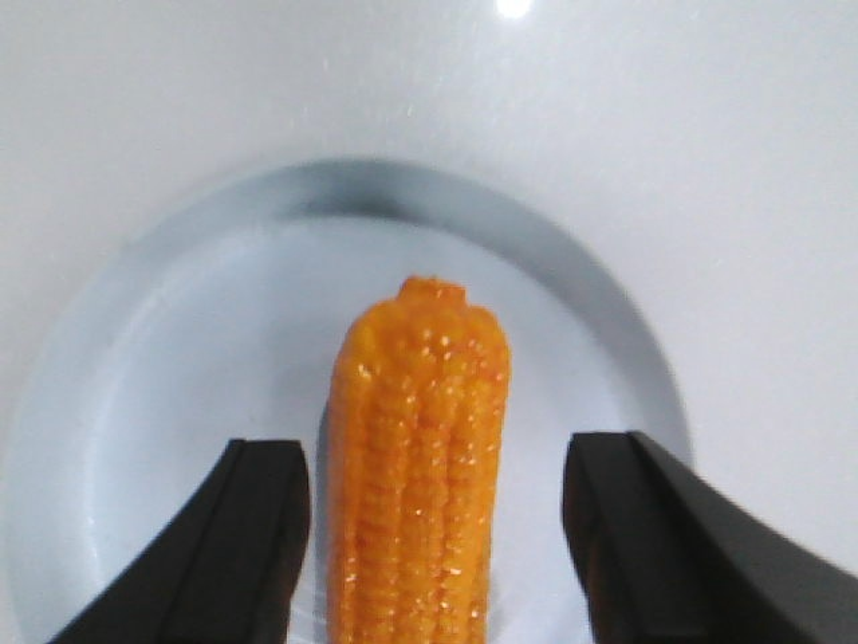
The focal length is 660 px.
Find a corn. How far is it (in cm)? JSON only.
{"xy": [421, 369], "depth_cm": 14.3}
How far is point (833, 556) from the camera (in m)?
0.20
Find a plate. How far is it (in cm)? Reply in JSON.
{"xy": [201, 341], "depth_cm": 18.6}
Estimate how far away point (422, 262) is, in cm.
19.1
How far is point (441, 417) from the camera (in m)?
0.14
